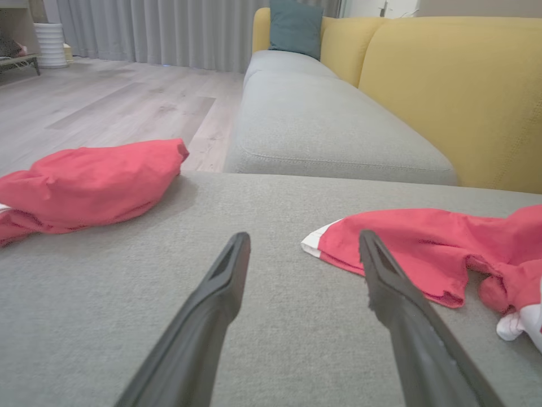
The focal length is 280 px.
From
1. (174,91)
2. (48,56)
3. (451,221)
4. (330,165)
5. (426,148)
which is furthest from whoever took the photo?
(48,56)

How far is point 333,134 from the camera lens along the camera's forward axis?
2.154 ft

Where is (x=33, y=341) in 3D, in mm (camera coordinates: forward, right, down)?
(194, -161, 93)

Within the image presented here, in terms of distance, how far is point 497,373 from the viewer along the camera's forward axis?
17.2 cm

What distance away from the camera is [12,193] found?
0.262 metres

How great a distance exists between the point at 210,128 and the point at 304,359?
164.4 centimetres

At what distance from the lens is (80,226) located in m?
0.286

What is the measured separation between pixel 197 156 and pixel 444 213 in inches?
47.39

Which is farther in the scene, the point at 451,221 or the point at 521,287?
the point at 451,221

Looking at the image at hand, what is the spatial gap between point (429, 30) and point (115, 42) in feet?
11.643

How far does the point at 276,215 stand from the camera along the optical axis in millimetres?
321

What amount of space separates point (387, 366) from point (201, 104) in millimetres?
2190

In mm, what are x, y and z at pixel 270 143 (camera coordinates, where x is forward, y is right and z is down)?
(614, 1, -130)

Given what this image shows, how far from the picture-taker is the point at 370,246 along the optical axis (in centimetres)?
9.0

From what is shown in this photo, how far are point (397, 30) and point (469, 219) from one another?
3.865ft

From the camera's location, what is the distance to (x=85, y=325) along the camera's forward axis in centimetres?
20.4

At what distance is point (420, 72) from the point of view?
895 millimetres

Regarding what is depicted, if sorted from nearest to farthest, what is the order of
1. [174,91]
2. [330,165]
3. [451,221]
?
[451,221], [330,165], [174,91]

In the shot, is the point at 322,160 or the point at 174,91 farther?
the point at 174,91

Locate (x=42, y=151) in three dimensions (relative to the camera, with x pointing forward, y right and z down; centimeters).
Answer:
(127.1, -97.6, -22.1)

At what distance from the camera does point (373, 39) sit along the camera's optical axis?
4.442 feet

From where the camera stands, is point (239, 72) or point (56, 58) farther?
point (239, 72)

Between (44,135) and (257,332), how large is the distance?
167.4 cm
